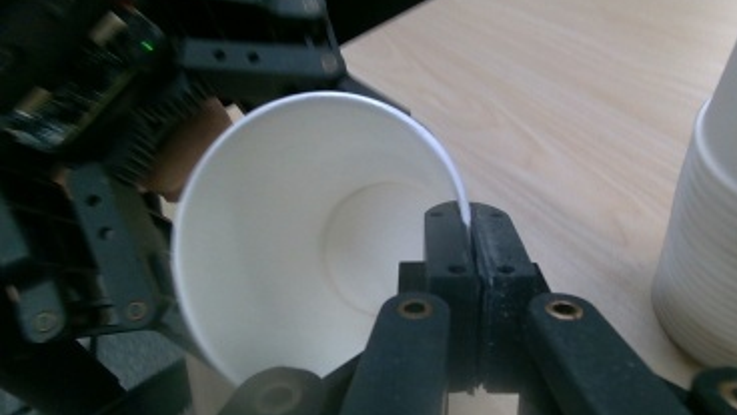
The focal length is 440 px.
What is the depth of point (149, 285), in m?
0.113
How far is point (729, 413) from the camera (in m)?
0.051
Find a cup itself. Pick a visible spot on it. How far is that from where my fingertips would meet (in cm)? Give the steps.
Where the fingertips would meet: pixel (458, 237), depth ≈ 11.2 cm
Cup itself: pixel (323, 177), depth ≈ 13.2 cm
Forward = object depth − fingertip depth = 13.2 − 11.2 = 2.0 cm
Right of the fingertips ≈ -3.9 cm
Down from the fingertips ≈ -1.7 cm
Straight-line distance = √(forward² + right² + down²) = √(2.0² + (-3.9)² + (-1.7)²) = 4.7 cm
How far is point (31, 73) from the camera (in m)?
0.115
